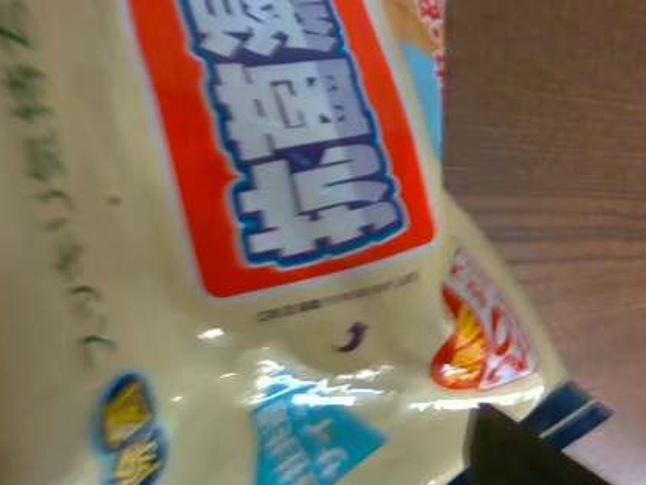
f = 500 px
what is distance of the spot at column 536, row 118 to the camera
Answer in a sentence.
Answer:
The depth is 7.3 inches.
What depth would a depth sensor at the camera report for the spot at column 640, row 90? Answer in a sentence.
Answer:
The camera is 8.5 inches from the spot at column 640, row 90.
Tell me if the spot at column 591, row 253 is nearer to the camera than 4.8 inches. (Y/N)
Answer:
N
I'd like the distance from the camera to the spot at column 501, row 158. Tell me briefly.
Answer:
Estimated at 7.2 inches.
